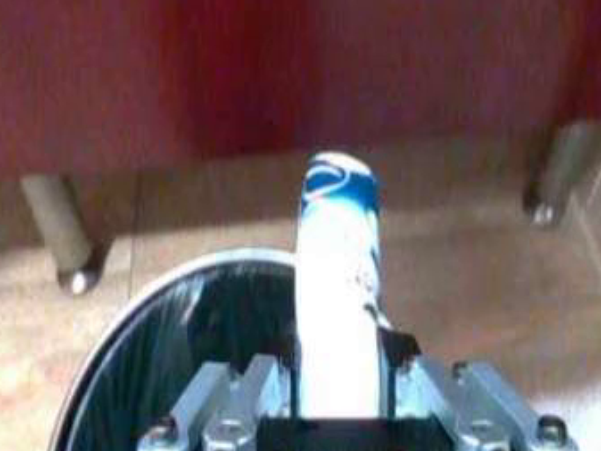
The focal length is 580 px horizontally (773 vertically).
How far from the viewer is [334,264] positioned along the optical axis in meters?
0.215

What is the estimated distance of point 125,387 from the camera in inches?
16.80

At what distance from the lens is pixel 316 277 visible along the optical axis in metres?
0.212

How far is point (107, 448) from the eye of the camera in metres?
0.429

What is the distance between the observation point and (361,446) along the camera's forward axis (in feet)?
0.444

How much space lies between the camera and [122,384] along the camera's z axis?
0.424 metres

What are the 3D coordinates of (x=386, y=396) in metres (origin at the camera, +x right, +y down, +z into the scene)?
(0.027, 0.039, 0.182)

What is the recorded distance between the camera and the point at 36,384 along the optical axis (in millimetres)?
715

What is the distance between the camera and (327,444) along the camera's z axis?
0.443 feet

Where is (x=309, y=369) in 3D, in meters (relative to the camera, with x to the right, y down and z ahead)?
(0.003, 0.034, 0.188)

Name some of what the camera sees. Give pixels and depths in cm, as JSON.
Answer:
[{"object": "trash bin", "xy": [115, 441], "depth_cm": 43.2}]
